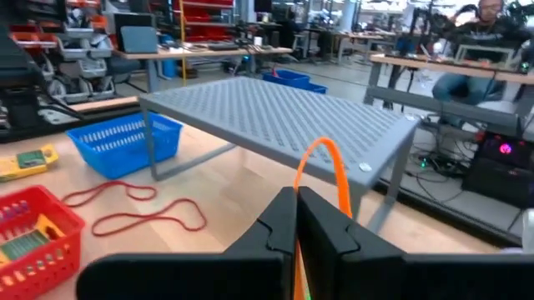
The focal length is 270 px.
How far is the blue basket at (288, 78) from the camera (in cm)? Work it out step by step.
True size ~ 61.8 cm
Edge pixels: (263, 72), (309, 83)
Apparent size = sqrt((309 - 263)**2 + (83 - 72)**2) = 47 px
Distance from the camera = focal length * true size / apparent size = 270 * 61.8 / 47 = 355.0 cm
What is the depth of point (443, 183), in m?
2.093
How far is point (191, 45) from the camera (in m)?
2.523
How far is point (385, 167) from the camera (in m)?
0.237
